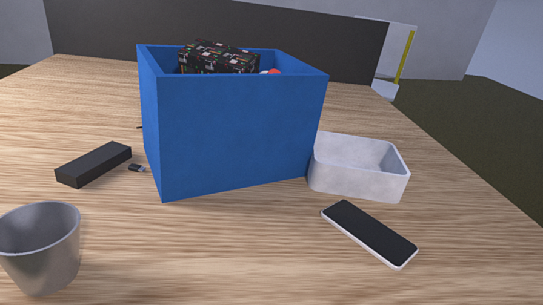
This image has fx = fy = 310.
The actual distance between the plug at column 136, row 167 and the block at column 93, row 164 is close to 7 cm.
The block at column 93, row 164 is at a depth of 56 cm.
In the comparison between the plug at column 136, row 167 and pixel column 333, row 123, the closer to the camera is the plug at column 136, row 167.
